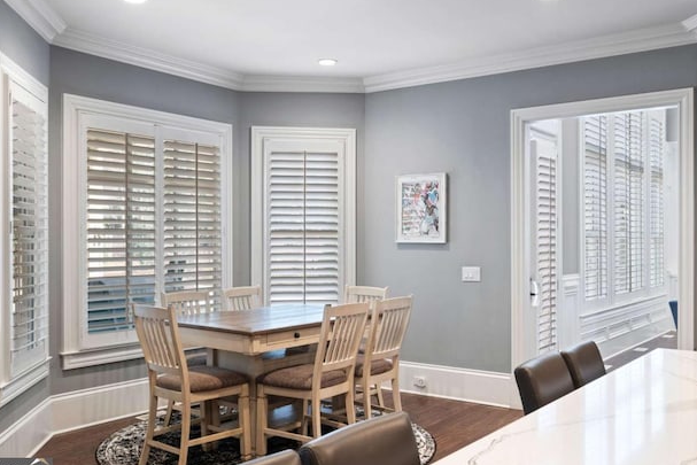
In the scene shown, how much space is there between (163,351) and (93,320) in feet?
4.40

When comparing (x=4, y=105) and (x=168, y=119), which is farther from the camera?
(x=168, y=119)

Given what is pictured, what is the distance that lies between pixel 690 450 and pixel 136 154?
430 cm

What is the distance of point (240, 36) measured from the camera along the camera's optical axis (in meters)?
4.60

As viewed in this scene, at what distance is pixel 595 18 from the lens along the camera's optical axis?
165 inches

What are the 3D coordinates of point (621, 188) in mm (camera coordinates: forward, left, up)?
(7500, -3125, 499)

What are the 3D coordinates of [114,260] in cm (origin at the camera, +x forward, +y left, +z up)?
(475, 170, -20)

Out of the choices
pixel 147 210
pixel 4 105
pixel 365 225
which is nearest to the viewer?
pixel 4 105

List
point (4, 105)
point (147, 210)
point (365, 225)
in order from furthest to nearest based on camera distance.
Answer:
1. point (365, 225)
2. point (147, 210)
3. point (4, 105)

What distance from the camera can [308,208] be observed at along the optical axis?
579 centimetres

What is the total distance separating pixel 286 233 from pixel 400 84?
1.63m

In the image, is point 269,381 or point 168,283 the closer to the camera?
point 269,381

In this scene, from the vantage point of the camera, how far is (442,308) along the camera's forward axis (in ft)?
17.8

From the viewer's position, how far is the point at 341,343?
376 centimetres

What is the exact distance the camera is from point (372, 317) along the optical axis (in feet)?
13.4

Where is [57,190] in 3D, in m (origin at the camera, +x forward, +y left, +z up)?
(4.47, 1.98, 0.29)

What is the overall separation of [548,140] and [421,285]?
5.19ft

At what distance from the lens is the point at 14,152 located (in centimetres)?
375

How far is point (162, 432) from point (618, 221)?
5666 millimetres

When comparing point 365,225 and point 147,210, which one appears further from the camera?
point 365,225

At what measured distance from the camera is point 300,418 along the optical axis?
4.16 metres

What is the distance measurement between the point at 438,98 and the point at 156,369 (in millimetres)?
3195

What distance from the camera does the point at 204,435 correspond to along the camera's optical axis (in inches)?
160
